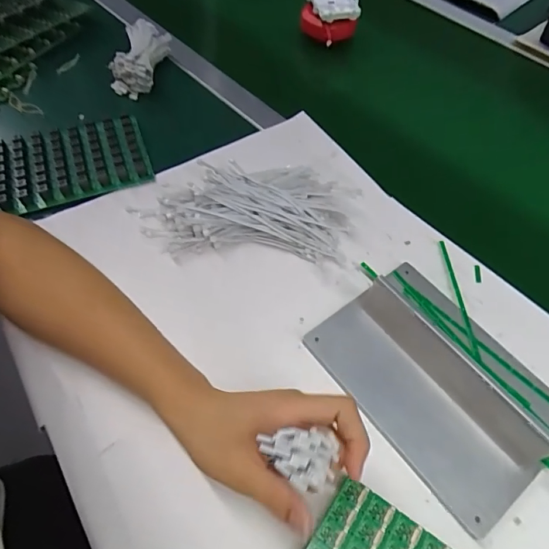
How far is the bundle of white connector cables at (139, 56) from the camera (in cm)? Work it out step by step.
Opposite edges: (154, 25), (119, 95)
Real size ≈ 10.5 cm
Size in pixels = √((154 − 119)² + (95 − 25)²) = 78 px
Focal length ≈ 430 px
Depth = focal length × real size ÷ size in pixels = 430 × 10.5 ÷ 78 = 57.9 cm
